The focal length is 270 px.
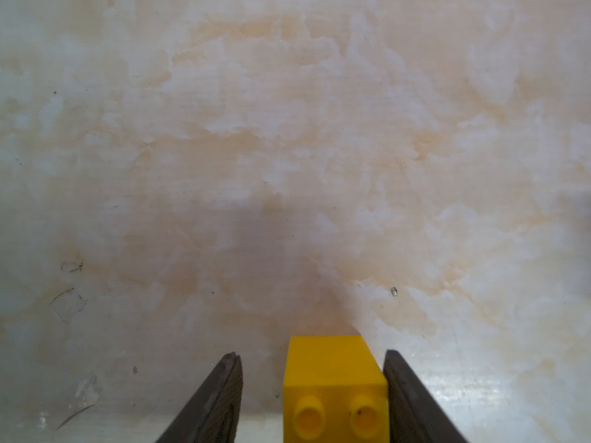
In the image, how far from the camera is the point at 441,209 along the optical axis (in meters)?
0.12

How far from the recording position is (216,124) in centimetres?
12.4

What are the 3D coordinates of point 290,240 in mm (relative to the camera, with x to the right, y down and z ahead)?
(-2, 8, 121)

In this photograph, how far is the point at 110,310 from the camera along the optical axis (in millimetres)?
122

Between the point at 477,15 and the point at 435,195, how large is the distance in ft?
0.28

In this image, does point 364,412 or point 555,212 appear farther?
point 555,212

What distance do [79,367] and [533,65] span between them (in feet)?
0.79

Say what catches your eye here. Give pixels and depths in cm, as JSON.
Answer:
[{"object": "small yellow studded plastic brick", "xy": [334, 374], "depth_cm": 8.3}]

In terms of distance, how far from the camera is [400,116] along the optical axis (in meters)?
0.12

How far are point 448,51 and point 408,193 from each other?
2.59 inches

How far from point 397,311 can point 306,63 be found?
0.11 metres

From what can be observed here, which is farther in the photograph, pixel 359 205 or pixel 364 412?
pixel 359 205

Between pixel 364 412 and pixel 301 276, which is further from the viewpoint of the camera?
pixel 301 276

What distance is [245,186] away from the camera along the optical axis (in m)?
0.12

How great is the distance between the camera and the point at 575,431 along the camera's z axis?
0.374 ft

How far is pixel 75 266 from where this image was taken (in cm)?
12.4

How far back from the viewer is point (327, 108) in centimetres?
12.3

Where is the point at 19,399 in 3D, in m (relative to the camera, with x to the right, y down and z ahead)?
(-0.117, 0.071, 0.122)
